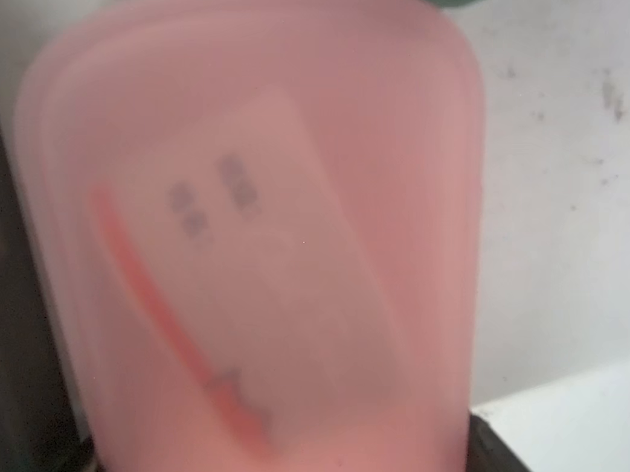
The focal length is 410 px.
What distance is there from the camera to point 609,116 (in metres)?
0.08

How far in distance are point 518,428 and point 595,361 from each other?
23 millimetres

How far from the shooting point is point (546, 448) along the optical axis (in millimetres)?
110

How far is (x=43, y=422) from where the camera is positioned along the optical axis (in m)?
0.08

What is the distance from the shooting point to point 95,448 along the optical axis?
81 mm

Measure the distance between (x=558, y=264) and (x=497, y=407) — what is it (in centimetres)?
3.5

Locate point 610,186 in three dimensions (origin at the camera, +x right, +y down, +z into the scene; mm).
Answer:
(58, -10, 86)

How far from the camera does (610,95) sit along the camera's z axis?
0.260 feet

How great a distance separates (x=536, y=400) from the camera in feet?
0.34

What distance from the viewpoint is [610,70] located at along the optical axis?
0.08 metres

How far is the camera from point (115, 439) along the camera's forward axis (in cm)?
7.9

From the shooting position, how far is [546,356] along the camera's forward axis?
0.10 metres

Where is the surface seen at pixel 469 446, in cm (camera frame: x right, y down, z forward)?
(3.3, 4.2, 9.4)

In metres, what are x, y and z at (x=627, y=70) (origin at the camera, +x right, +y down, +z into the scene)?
(0.057, -0.029, 0.078)

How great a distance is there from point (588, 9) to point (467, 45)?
0.02 m

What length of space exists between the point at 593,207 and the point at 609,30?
1.24 inches
